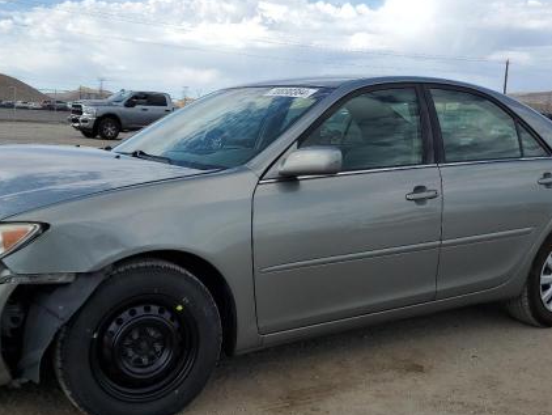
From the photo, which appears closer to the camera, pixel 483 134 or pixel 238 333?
pixel 238 333

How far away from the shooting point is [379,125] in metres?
4.00

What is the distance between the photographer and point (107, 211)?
2969mm

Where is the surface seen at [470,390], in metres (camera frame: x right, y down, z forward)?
(1.00, 0.94, 3.74)

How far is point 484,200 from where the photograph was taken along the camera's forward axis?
421cm

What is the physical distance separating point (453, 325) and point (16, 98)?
185ft

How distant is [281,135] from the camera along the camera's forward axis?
359 centimetres

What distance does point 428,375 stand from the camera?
3923 mm

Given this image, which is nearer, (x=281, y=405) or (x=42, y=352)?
(x=42, y=352)

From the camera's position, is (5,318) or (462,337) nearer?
(5,318)

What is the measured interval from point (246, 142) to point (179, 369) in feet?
3.97

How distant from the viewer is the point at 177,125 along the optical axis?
4.40 meters

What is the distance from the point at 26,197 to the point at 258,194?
40.7 inches

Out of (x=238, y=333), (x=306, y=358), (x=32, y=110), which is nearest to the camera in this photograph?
(x=238, y=333)

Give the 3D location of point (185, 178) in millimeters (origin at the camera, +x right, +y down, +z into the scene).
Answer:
(-413, -131, 3237)

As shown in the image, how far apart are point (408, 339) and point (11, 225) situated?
2.60m

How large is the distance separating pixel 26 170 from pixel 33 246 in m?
0.74

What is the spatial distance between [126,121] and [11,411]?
21.5 metres

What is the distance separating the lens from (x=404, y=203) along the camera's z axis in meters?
3.84

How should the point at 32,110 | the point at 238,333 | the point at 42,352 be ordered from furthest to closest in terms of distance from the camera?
the point at 32,110, the point at 238,333, the point at 42,352

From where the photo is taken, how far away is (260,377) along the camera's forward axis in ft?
12.4

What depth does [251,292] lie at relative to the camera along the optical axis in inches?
131

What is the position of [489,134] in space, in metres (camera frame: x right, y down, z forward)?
(1.32, -0.45, 4.47)
